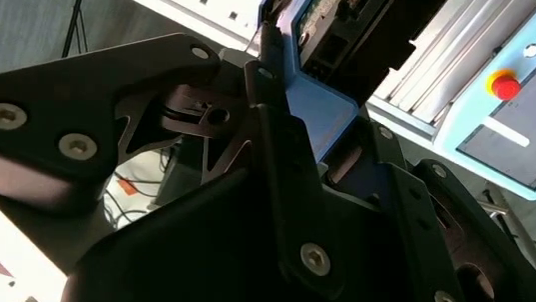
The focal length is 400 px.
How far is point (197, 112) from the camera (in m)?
0.111
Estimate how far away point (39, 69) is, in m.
0.083
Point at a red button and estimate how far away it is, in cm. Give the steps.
Pixel: (504, 87)
Edge pixels: (494, 79), (516, 95)
Size in the image = sqrt((516 - 494)^2 + (95 - 79)^2) = 27 px
Real size ≈ 3.1 cm
Depth = focal length * real size / size in the image = 400 * 3.1 / 27 = 45.9 cm
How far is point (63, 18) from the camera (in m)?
1.351
